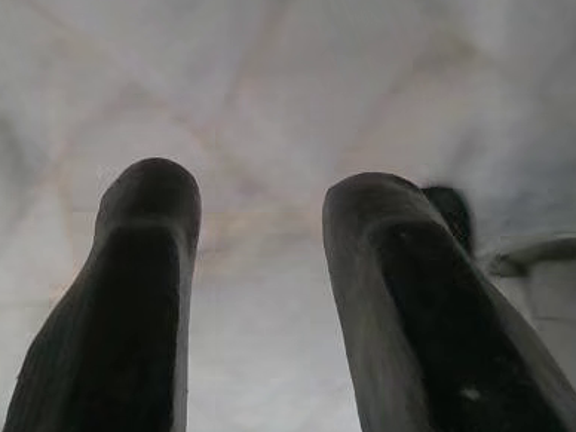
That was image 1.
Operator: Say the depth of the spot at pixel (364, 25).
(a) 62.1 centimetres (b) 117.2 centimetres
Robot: a
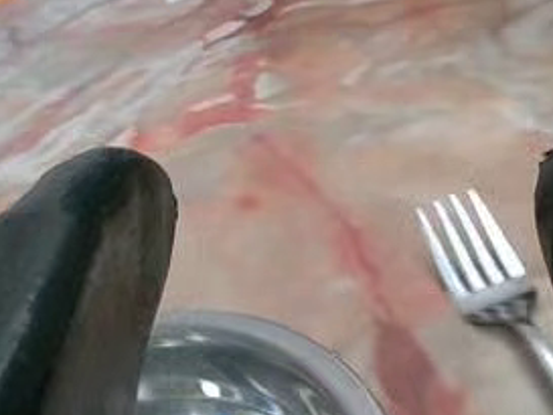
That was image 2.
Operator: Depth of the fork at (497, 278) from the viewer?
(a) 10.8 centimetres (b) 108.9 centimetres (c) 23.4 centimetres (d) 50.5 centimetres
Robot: c
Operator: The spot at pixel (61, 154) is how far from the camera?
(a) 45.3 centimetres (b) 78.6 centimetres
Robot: a
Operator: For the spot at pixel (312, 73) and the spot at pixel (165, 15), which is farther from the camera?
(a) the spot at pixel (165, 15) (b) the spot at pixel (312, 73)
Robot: a
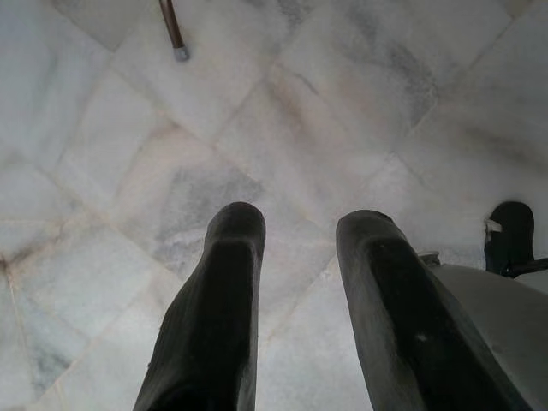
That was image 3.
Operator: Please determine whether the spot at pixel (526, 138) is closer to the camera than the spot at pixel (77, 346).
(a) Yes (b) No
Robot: a
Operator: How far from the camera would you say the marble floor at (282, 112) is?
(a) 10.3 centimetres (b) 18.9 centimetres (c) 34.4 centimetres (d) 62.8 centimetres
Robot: d
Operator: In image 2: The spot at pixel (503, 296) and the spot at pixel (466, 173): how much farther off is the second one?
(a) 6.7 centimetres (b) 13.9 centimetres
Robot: a
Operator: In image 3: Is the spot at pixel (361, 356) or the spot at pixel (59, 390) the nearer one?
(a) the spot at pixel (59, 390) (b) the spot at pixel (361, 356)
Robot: b
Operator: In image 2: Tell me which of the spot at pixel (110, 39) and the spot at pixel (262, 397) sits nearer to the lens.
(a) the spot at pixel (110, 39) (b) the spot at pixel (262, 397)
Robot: b
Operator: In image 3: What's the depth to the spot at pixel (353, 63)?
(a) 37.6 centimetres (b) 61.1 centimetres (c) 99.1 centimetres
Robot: b
